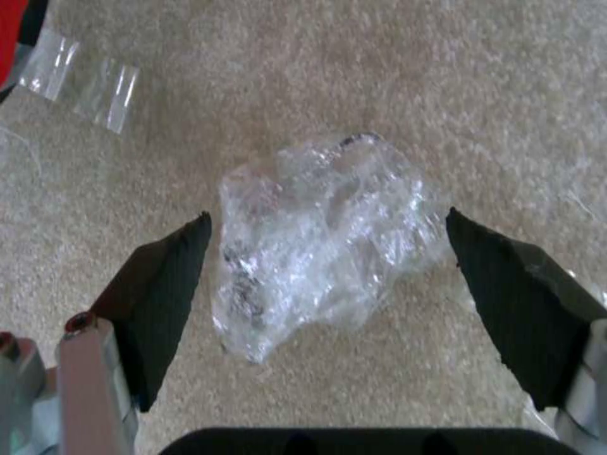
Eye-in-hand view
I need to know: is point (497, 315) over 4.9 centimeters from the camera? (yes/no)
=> Yes.
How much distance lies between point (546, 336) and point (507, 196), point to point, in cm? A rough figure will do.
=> 12
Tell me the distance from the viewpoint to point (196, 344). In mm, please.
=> 203
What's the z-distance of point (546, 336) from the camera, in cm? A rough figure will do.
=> 8
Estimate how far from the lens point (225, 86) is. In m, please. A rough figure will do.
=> 0.22
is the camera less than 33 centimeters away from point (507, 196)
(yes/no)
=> Yes.
